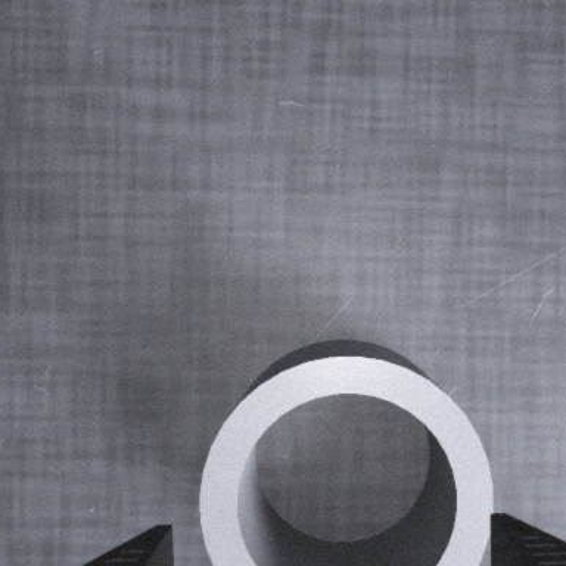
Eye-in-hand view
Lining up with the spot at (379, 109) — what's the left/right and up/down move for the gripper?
Right: 0.8 inches and up: 5.4 inches
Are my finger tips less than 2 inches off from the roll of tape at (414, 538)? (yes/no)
No
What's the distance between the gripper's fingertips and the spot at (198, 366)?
4.7 inches
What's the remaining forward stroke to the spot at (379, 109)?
4.1 inches
